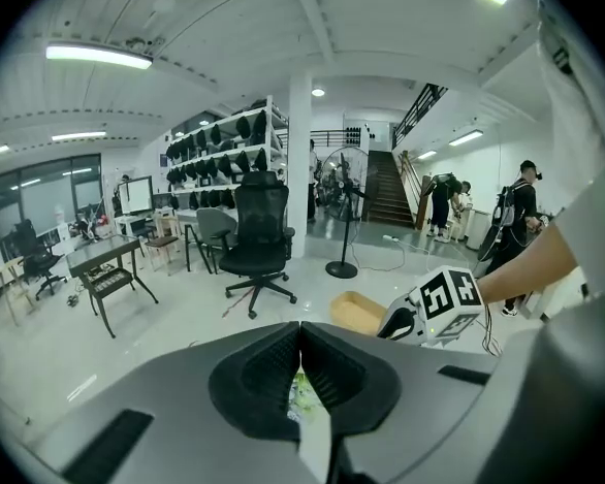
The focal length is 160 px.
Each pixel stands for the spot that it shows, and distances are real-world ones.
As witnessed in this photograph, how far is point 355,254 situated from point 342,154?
4.697 feet

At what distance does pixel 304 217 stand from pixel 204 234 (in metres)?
1.372

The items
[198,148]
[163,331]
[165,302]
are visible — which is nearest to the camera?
[163,331]

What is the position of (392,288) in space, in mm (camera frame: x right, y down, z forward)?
(1126, 576, 1749)

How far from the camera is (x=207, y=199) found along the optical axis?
1933mm

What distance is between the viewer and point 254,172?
138.2 cm

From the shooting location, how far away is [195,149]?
1826mm

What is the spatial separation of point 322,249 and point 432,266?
5.564 feet

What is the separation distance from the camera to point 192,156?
192.0 centimetres

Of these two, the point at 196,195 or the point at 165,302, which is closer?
the point at 165,302

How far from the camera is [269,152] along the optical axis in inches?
60.69

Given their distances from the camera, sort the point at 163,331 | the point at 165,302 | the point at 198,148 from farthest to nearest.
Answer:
the point at 198,148
the point at 165,302
the point at 163,331

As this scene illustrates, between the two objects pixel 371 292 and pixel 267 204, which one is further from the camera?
pixel 371 292

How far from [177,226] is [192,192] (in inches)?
28.69

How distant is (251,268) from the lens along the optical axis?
3.533ft

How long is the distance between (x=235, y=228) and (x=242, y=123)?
1.219 meters

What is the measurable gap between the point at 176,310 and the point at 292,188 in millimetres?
1980

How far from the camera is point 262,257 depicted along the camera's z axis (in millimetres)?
1247

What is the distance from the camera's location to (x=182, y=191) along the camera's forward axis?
2.123 metres

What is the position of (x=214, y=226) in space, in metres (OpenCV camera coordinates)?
(-0.857, -0.153, 1.389)

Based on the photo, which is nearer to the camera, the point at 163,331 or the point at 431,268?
the point at 163,331

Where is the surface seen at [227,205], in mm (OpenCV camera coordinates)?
(-976, -476, 1892)

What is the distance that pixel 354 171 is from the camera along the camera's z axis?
61.54 inches
